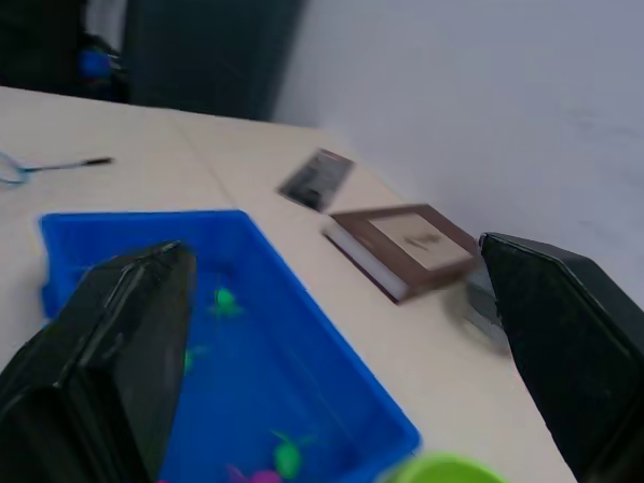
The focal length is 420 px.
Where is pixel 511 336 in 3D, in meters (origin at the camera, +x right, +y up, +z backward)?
(0.040, -0.020, -0.088)

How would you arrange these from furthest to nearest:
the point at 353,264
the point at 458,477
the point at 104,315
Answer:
the point at 353,264 → the point at 458,477 → the point at 104,315

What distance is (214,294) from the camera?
0.411m

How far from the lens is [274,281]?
38.5cm

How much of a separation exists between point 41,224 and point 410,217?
556 mm

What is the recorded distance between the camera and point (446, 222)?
76.2cm

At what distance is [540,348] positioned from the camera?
0.254 ft

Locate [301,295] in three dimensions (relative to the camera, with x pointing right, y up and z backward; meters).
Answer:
(-0.018, -0.046, -0.363)

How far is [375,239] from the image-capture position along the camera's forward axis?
0.617 meters

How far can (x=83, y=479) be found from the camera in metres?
0.062

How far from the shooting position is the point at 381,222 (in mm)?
672

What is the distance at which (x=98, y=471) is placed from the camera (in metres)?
0.063

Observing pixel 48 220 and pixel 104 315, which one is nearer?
pixel 104 315

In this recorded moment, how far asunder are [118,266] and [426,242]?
63.3 cm

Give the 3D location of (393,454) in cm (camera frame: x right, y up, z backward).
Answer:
(4.5, -13.5, -26.8)

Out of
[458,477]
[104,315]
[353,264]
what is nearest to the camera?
[104,315]

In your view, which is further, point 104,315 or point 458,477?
point 458,477

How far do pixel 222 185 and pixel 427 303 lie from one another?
0.349 metres

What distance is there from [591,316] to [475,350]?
496 mm

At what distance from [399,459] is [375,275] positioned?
0.323 m

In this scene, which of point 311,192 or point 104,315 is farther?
point 311,192

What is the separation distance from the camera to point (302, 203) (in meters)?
0.693
